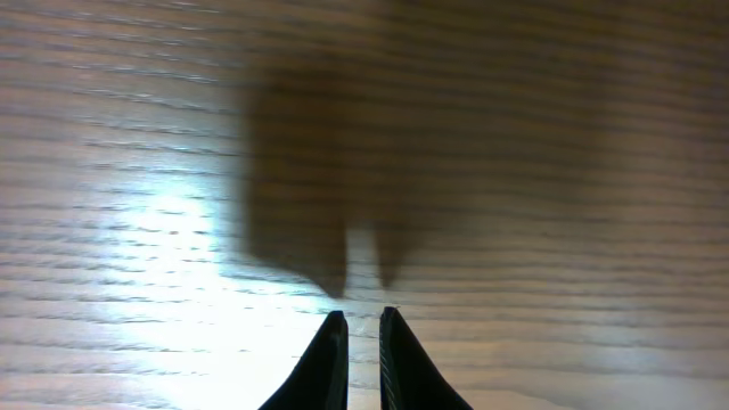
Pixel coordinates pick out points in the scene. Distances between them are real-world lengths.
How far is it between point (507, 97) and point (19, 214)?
0.407ft

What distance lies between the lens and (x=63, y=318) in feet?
0.319

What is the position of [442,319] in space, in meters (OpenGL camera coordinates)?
(0.025, -0.036, -0.115)

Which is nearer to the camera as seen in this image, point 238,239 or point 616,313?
point 238,239

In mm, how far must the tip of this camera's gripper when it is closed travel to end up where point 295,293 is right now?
23

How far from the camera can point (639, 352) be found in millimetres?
132

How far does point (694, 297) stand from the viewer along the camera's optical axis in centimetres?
12.8

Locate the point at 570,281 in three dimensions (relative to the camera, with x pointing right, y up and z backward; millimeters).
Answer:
(67, -25, -117)

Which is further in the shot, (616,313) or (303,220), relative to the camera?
(616,313)

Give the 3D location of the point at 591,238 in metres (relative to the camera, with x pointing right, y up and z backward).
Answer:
(0.071, -0.011, -0.113)

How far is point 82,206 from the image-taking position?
89 mm

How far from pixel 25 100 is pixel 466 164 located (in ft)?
0.344

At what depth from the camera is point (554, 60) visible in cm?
9.5

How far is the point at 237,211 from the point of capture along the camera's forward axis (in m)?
0.095

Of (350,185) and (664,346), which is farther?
(664,346)

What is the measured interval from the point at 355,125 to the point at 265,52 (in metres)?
0.027

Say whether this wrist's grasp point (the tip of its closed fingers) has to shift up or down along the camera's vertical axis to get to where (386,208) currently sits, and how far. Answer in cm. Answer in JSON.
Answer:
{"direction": "up", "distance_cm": 3.3}

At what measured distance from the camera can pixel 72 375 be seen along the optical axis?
10.3 centimetres

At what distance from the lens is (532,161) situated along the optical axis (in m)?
0.102

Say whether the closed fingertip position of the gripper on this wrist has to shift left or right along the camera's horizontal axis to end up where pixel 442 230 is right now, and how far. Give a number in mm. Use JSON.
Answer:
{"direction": "right", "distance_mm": 23}

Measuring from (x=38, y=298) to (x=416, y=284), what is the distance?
101 mm

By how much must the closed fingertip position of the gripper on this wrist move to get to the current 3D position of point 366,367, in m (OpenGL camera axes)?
(0.002, -0.017, -0.022)

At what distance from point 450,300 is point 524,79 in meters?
0.066

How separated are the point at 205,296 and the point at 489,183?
0.277ft

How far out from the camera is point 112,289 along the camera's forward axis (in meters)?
0.097
